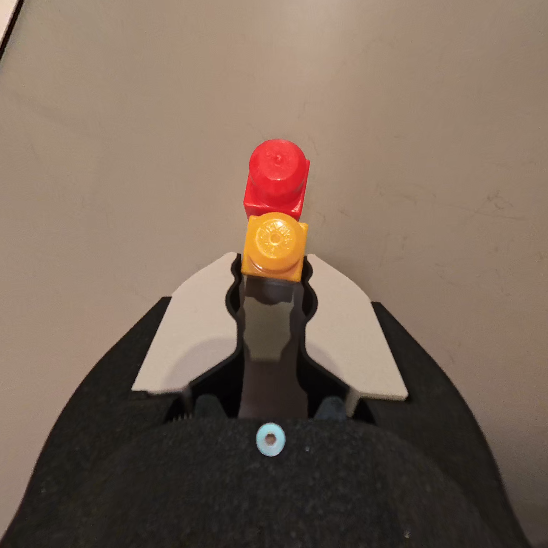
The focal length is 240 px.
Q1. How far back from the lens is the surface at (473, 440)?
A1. 54mm.

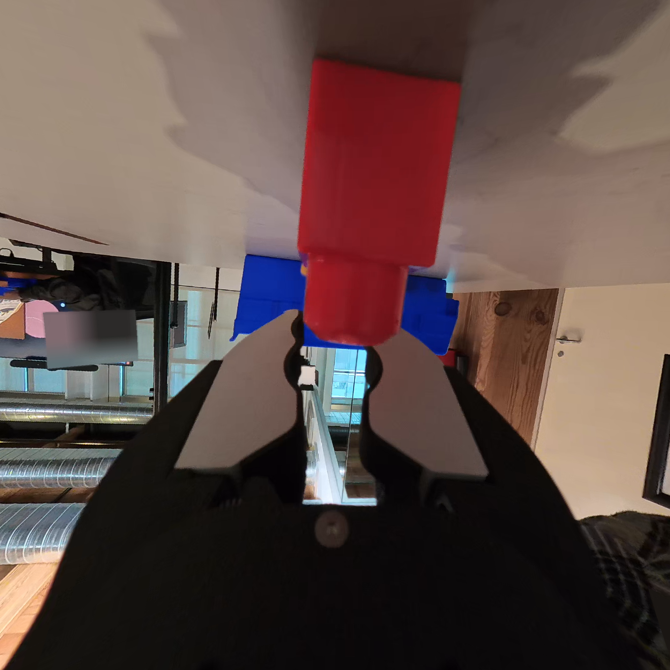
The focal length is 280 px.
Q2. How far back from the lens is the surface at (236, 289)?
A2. 4921mm.

